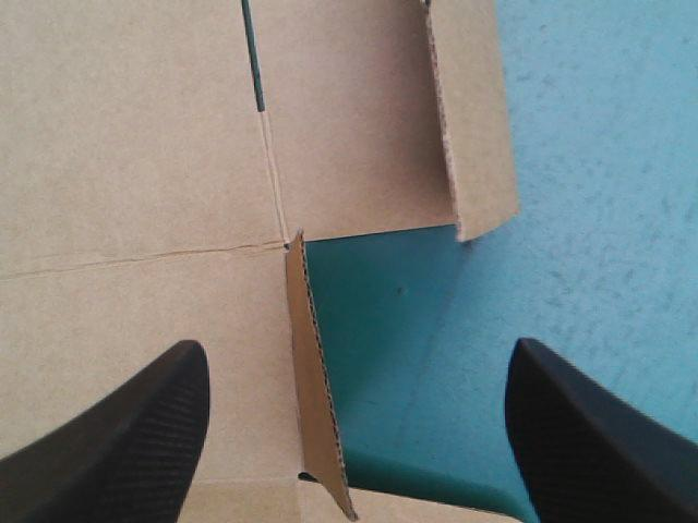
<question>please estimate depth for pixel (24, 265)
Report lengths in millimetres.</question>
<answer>262mm</answer>
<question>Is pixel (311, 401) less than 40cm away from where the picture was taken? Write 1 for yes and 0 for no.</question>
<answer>1</answer>
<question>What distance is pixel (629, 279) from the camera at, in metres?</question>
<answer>0.231m</answer>
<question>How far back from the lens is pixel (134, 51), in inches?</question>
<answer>9.8in</answer>
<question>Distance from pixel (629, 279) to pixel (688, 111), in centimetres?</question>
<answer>7.3cm</answer>
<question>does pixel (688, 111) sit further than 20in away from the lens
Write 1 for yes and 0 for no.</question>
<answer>0</answer>
